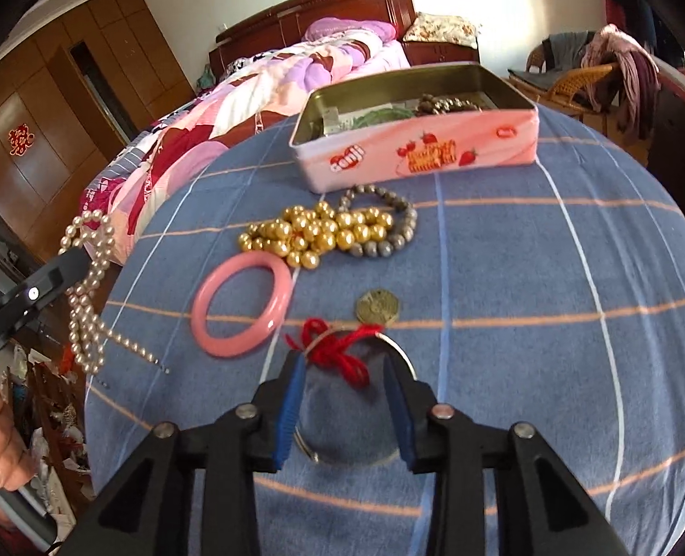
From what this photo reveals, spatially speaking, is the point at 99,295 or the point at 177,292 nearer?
the point at 177,292

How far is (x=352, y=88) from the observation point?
0.27 m

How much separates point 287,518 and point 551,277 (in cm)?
18.1

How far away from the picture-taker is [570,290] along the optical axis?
11.5 centimetres

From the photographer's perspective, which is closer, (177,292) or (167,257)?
(177,292)

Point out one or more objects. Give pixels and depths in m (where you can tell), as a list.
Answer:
- grey bead bracelet (394, 241)
- brass coin pendant (376, 306): 0.146 m
- pink bangle (240, 312)
- open pink tin (420, 155): 0.188 m
- silver bangle (394, 346)

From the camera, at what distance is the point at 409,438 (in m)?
0.07

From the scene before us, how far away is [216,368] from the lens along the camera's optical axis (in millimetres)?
151

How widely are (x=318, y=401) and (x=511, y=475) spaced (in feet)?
0.31

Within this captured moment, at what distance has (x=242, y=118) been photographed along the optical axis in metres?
0.70

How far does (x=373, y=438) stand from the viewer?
0.351ft

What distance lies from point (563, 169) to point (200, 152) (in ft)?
2.15

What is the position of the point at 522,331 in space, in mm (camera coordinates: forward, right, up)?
(114, 87, -25)

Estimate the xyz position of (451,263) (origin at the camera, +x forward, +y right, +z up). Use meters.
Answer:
(0.148, 0.061, 0.008)

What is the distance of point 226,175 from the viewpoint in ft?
0.94

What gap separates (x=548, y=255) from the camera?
0.13m

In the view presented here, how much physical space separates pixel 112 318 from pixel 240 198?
0.590 ft

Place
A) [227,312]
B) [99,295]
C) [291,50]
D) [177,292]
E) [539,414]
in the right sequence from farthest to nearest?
[99,295] > [291,50] > [177,292] > [227,312] > [539,414]
